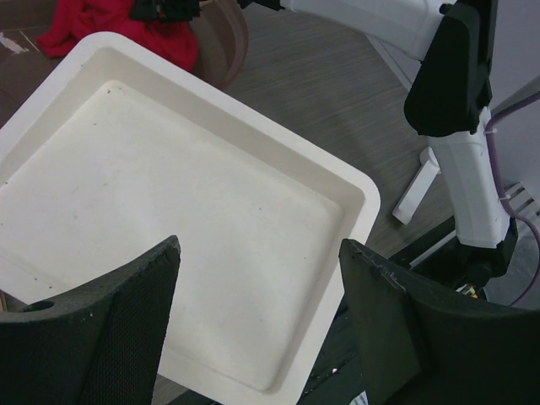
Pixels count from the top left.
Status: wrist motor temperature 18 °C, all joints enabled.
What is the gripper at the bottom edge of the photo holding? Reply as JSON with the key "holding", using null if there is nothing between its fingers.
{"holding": null}
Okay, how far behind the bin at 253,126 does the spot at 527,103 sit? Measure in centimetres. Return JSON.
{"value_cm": 23.3}
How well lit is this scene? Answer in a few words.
Rather dim
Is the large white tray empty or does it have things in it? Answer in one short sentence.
The large white tray is empty.
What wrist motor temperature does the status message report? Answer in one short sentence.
The wrist motor temperature is 18 °C.
